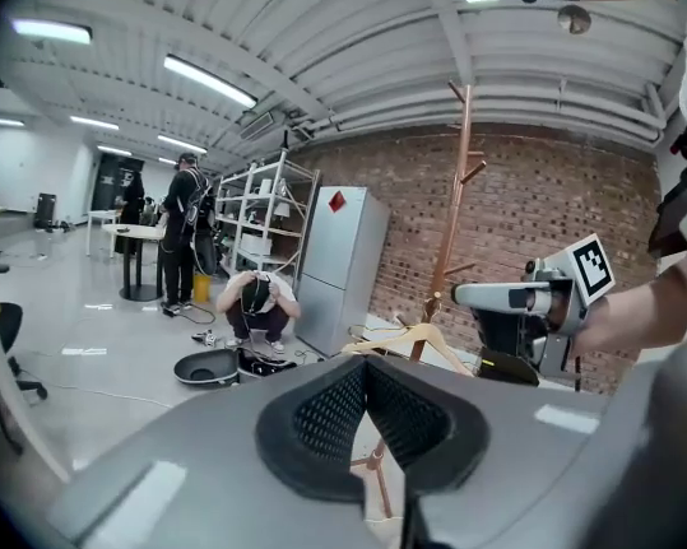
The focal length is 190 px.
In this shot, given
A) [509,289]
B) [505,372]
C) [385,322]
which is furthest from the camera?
[385,322]

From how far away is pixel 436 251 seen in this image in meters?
1.63

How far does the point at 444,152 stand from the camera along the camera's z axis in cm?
153.0

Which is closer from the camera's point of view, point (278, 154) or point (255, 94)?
point (255, 94)

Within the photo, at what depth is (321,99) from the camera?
2014 millimetres

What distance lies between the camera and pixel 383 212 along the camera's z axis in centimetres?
171.3

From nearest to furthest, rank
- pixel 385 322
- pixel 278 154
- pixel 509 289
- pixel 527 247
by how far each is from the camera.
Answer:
pixel 509 289 → pixel 527 247 → pixel 385 322 → pixel 278 154

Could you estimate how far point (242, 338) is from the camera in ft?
5.10

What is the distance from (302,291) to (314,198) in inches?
58.38

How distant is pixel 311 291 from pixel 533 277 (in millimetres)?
1674

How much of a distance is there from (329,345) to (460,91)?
246.3cm

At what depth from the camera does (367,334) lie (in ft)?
6.79

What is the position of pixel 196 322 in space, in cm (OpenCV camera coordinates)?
(-145.9, 49.9, 168.8)

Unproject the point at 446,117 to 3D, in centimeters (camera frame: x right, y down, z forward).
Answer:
(100.6, -156.2, 140.0)

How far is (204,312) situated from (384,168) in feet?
8.44

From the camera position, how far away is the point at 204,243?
5.746 feet

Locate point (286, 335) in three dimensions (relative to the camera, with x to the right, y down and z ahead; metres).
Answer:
(-0.587, 0.627, 1.923)

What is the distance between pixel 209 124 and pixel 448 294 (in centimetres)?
502.4

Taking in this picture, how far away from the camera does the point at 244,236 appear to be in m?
2.80

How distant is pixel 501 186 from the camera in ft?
4.04

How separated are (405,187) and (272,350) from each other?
2.02m

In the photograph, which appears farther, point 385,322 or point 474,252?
point 385,322

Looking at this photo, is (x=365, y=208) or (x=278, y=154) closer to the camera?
(x=365, y=208)
